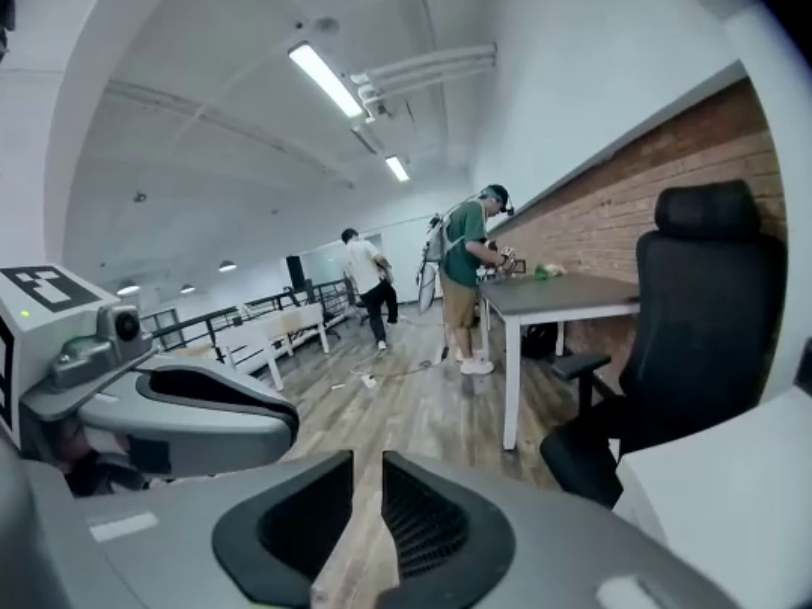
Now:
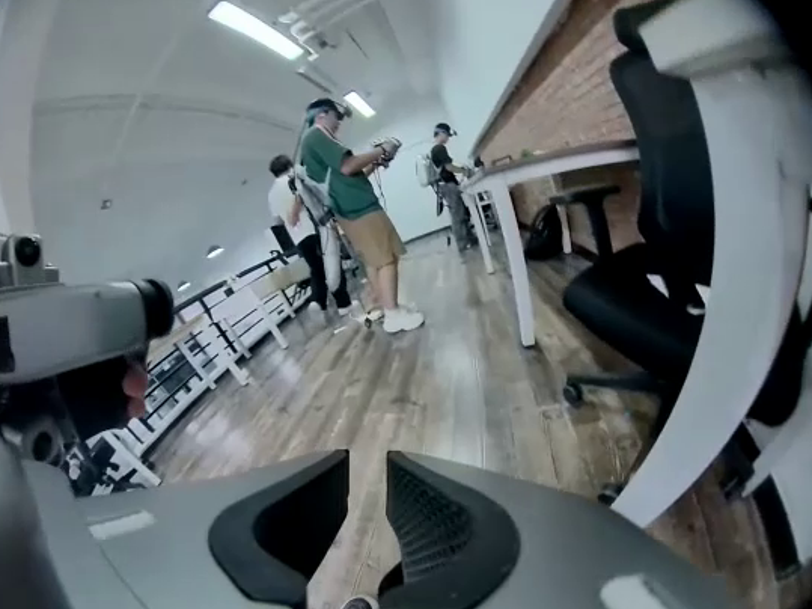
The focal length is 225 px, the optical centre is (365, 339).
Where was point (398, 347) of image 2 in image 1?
[392, 423]
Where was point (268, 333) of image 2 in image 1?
[265, 366]
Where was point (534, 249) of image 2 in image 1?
[529, 346]
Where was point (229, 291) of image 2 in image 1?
[238, 320]
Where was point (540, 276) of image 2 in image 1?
[529, 376]
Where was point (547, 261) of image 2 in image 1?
[538, 361]
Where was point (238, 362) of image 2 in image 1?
hidden
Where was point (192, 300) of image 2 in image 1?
[198, 320]
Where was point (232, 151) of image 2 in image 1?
[271, 180]
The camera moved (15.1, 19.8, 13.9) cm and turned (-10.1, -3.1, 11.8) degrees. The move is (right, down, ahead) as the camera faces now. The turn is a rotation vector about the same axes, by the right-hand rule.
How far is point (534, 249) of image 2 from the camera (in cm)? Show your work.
Same point in image 1: (529, 346)
Lens distortion: too large to triangulate
Depth ≈ 160.4 cm
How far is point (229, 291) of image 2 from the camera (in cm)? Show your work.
Same point in image 1: (238, 320)
Lens distortion: too large to triangulate
Depth ≈ 249.5 cm
